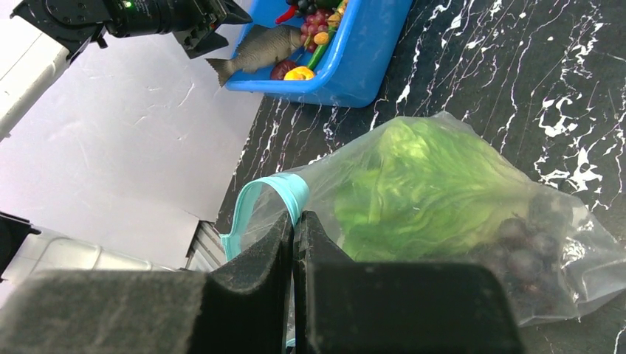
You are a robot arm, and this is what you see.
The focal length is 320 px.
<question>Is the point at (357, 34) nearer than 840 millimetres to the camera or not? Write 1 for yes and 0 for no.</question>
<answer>1</answer>
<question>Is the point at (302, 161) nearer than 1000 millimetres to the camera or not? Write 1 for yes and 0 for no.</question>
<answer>1</answer>
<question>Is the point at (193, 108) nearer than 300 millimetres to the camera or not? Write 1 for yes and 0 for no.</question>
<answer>0</answer>
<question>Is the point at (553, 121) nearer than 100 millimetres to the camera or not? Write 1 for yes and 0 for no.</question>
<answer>0</answer>
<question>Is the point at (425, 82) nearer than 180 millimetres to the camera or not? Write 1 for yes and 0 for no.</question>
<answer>0</answer>
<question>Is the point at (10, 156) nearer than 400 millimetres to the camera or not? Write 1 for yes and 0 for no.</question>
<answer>0</answer>
